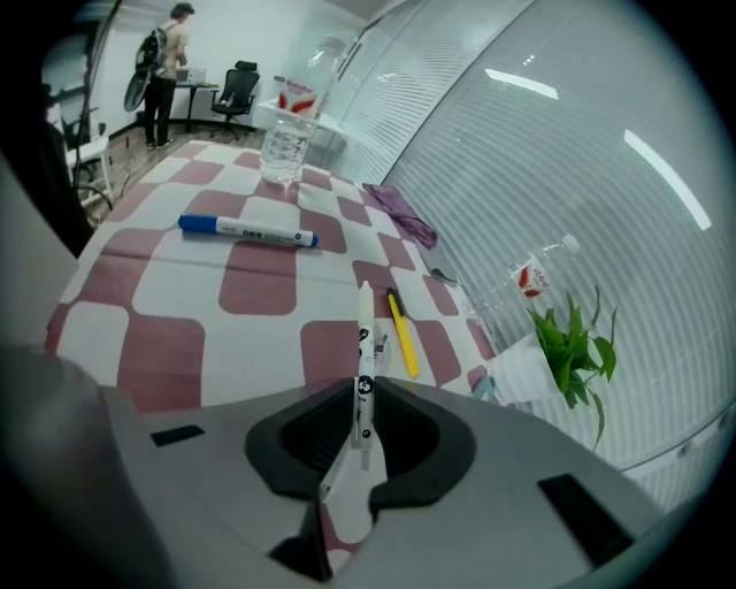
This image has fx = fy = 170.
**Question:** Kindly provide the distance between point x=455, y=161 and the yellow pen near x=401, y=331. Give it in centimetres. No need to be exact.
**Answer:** 54 cm

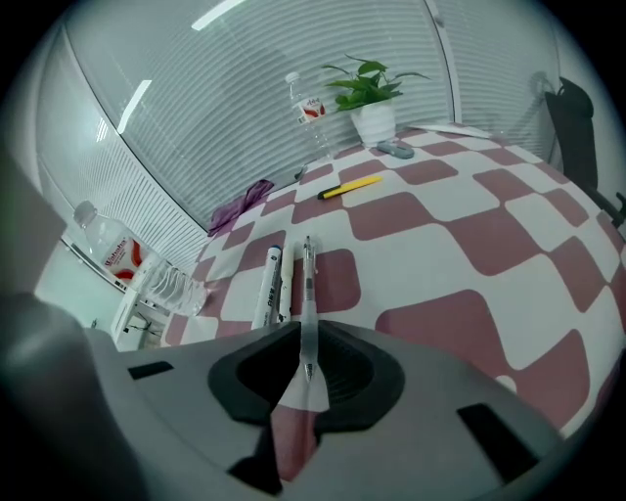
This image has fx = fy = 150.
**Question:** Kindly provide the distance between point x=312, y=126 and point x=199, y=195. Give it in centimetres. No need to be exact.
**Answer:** 51 cm

